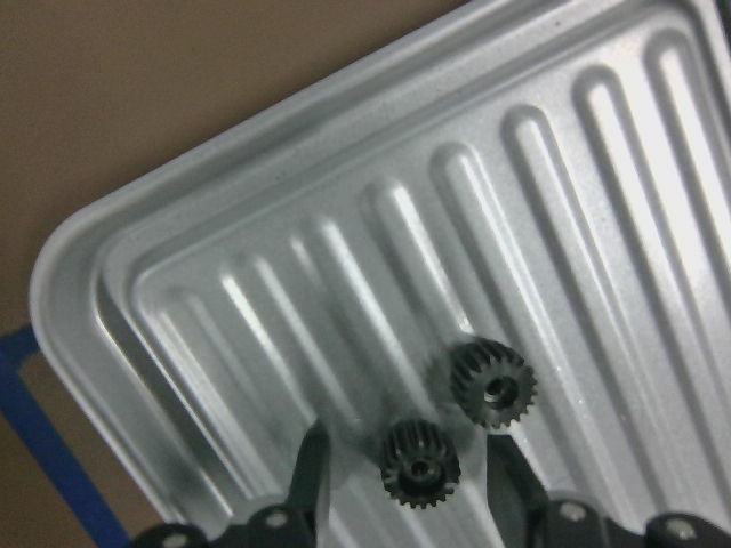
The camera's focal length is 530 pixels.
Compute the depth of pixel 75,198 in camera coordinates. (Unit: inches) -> 5.3
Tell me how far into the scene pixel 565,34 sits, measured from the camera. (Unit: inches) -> 5.2
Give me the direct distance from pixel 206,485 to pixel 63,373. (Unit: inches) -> 2.0
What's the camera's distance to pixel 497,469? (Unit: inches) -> 5.6
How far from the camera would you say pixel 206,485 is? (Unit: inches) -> 6.0
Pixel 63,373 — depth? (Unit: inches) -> 5.1
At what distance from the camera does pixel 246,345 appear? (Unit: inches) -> 5.7
